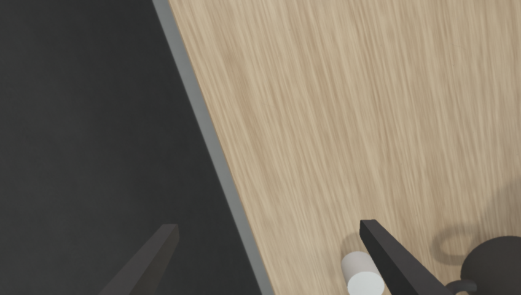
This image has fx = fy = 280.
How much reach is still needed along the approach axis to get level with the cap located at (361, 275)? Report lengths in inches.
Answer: 4.0 in forward.
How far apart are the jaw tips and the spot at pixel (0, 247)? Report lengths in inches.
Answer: About 14.7 in from the spot at pixel (0, 247).
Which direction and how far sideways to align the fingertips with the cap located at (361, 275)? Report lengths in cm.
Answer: I'd say 8.8 cm to the right.
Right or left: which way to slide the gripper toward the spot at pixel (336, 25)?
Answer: Right, no doubt.
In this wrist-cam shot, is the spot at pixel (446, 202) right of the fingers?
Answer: Yes
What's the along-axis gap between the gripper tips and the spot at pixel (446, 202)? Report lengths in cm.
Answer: 12.6 cm ahead.
